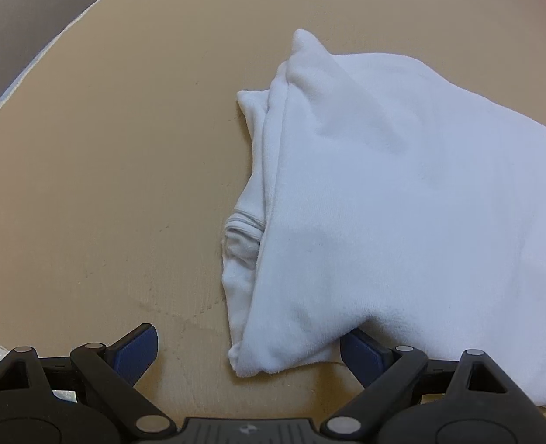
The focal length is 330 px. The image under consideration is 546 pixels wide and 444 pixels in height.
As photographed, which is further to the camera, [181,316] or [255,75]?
[255,75]

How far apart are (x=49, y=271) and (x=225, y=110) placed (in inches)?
7.45

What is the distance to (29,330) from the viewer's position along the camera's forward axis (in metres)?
0.18

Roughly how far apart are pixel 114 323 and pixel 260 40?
0.990 feet

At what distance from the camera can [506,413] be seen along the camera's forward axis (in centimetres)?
5.4

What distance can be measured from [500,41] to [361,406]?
0.59 m

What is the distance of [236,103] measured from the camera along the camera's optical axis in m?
0.27

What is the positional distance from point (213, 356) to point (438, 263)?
0.510 ft

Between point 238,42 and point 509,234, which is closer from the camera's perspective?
point 509,234

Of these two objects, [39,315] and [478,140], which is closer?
[39,315]

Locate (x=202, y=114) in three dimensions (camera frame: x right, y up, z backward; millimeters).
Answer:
(-59, 92, -264)

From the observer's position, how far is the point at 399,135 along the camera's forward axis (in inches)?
9.74

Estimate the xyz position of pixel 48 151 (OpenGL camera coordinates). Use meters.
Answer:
(-0.207, 0.073, -0.252)

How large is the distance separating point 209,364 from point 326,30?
35.2cm

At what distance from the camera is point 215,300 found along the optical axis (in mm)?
198

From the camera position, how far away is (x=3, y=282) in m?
0.20

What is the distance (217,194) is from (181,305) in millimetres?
81

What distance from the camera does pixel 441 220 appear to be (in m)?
0.21

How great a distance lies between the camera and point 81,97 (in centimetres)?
28.3

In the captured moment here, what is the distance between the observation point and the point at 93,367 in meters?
0.08

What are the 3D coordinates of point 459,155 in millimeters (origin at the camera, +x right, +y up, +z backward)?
(159, 61, -247)
